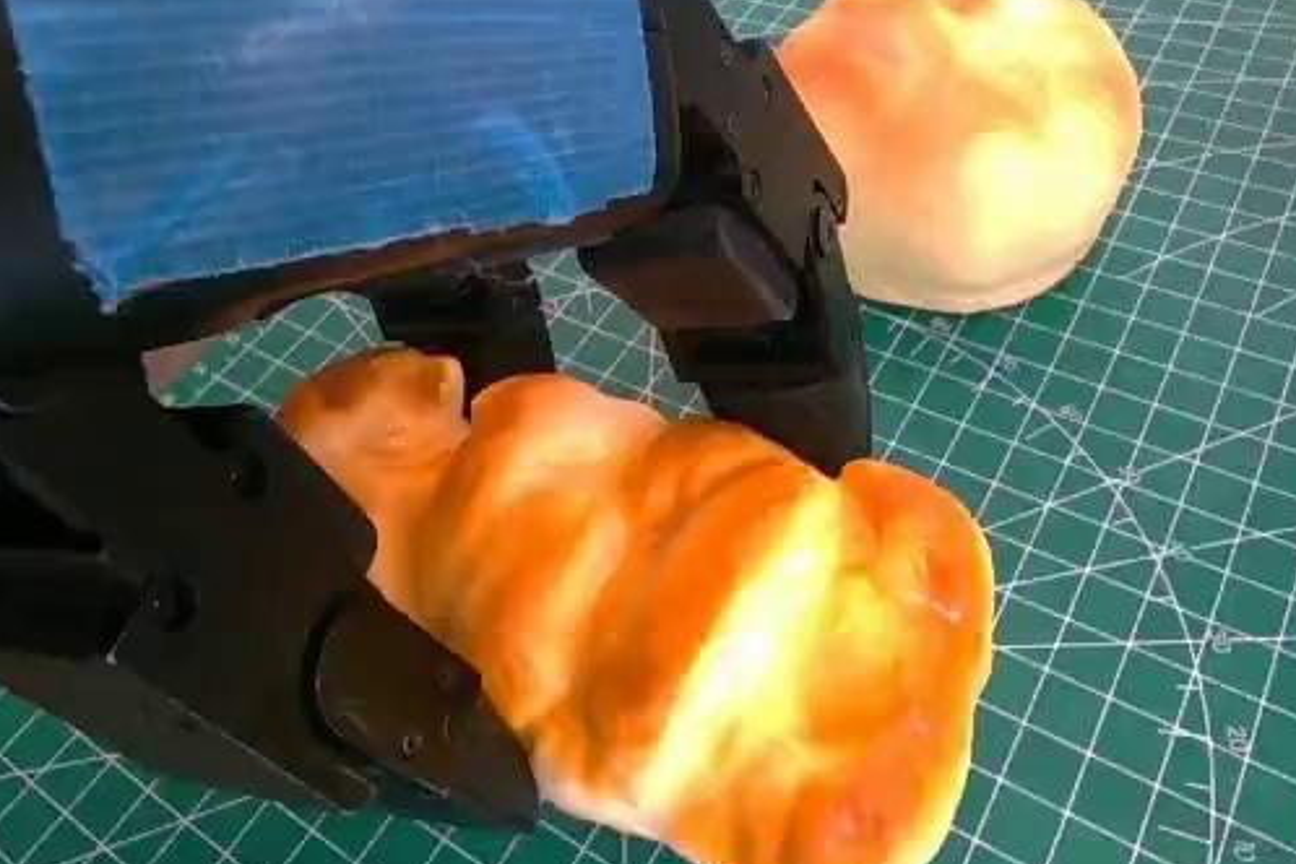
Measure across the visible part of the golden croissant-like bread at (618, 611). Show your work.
Actual size ≈ 4.7 cm
Edges: (564, 808), (671, 421)
Size in pixels = √((671 − 564)² + (808 − 421)²) = 402 px
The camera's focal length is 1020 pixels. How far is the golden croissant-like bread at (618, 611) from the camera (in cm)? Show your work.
Depth = focal length × actual size / size in pixels = 1020 × 4.7 / 402 = 11.9 cm
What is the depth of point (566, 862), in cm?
14.9
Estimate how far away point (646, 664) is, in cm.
11.3
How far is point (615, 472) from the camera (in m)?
0.125
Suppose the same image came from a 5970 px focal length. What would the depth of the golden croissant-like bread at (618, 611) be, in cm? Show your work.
Depth = focal length × actual size / size in pixels = 5970 × 4.7 / 402 = 69.8 cm
